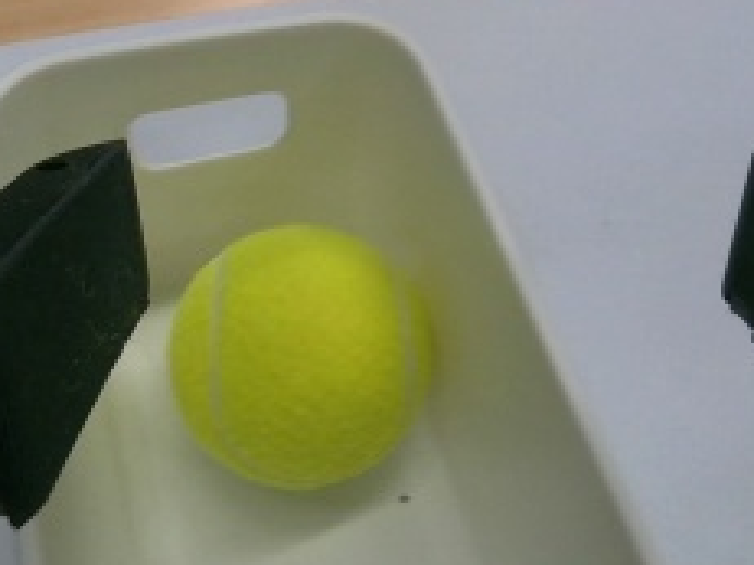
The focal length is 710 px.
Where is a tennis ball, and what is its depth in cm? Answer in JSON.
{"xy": [298, 331], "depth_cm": 17.7}
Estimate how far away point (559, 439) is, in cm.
13.4
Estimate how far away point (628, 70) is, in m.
0.304
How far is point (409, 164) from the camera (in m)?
0.175
